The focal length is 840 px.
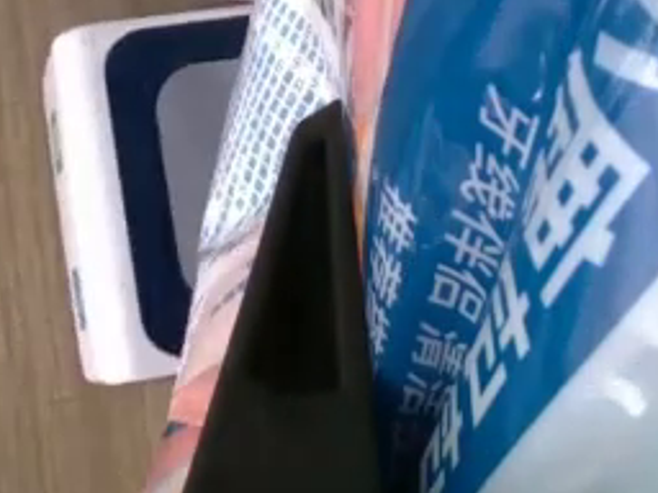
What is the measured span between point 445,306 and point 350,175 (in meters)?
0.028

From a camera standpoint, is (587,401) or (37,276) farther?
(37,276)

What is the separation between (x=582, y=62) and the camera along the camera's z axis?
0.060 m

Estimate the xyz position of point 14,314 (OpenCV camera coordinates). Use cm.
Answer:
(-9.5, 2.0, 25.3)

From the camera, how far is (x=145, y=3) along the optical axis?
269mm

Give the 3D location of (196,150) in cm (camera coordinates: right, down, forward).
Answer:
(-3.4, -2.5, 21.5)

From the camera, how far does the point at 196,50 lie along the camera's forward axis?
21.9 cm

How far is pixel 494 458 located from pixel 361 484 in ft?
0.043

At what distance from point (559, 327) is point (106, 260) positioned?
16.5cm

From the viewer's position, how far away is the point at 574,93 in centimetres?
6.1

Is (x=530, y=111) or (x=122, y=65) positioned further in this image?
(x=122, y=65)

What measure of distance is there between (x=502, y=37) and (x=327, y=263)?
0.114 ft

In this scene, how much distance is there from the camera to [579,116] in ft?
0.197

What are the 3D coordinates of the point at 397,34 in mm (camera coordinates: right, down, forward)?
(7, -21, 81)

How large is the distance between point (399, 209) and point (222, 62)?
0.148 metres

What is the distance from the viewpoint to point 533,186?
66 mm

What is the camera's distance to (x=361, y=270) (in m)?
0.091

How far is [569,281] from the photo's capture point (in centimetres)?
6.1

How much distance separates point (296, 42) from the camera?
0.128 m

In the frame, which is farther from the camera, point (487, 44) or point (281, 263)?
point (281, 263)

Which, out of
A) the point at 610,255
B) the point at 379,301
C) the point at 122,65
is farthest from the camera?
the point at 122,65

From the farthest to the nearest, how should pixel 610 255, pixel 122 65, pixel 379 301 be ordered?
pixel 122 65, pixel 379 301, pixel 610 255

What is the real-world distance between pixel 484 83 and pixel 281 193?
0.122ft
